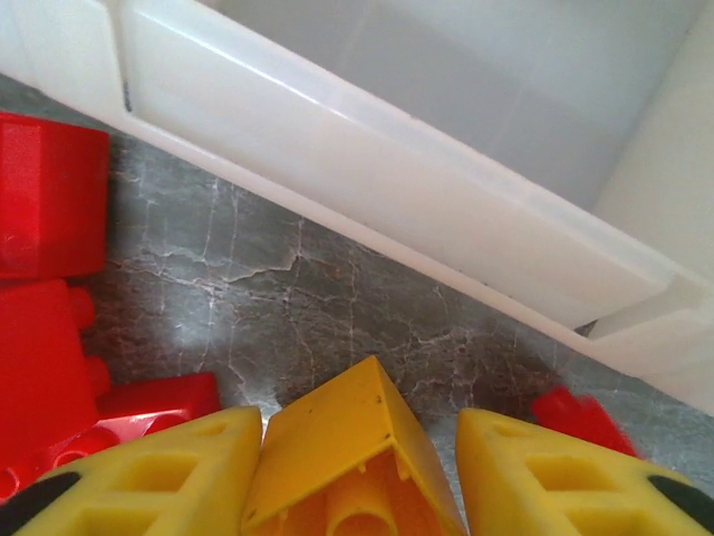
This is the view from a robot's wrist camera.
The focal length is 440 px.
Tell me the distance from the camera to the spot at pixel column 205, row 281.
10.9cm
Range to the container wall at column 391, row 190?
6.8cm
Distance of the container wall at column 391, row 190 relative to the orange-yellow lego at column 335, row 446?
4.8cm
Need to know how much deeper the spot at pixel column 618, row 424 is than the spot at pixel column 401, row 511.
4.2cm
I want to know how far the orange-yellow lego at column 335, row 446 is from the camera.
8.1cm
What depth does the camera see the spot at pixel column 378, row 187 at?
6.8cm
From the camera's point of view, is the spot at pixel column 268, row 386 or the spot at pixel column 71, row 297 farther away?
The spot at pixel column 268, row 386
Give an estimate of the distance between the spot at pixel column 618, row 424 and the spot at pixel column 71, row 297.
14.4cm
